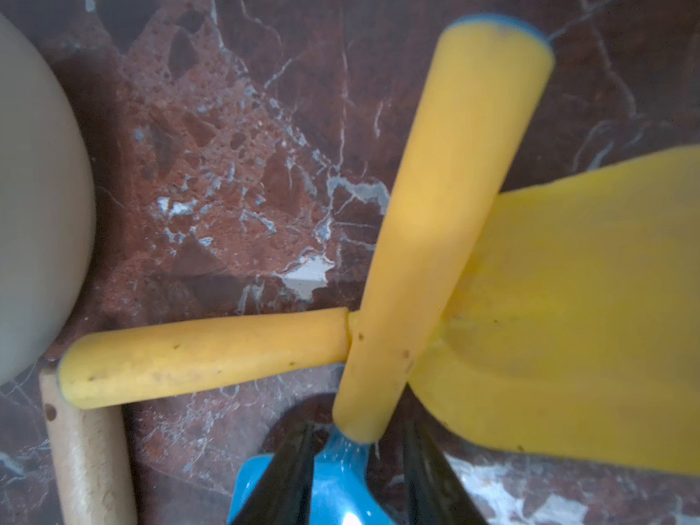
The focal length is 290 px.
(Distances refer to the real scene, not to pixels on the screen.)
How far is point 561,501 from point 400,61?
14.9 cm

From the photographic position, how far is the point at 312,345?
9.7 cm

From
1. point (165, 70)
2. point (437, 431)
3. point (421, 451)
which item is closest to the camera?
point (421, 451)

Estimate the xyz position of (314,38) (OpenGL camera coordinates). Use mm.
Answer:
(-13, 76, -109)

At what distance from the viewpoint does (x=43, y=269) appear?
11.2 cm

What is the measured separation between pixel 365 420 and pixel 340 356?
22 mm

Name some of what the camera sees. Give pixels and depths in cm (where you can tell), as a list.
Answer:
- blue fork (341, 481): 9.3 cm
- yellow scoop (605, 319)

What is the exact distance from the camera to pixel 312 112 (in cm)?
11.0

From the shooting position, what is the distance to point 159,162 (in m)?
0.13

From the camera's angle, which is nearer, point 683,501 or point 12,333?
point 683,501

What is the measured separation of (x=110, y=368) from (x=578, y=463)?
15.8cm

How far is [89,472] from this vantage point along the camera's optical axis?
123mm

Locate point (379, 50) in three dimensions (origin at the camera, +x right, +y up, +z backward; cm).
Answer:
(1.0, 6.9, -10.3)

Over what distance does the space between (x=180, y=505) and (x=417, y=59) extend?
0.654 ft

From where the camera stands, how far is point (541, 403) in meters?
0.08

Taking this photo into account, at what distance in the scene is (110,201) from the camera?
0.446 ft

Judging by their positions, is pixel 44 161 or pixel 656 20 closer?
pixel 656 20

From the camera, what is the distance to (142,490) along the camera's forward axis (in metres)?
0.14
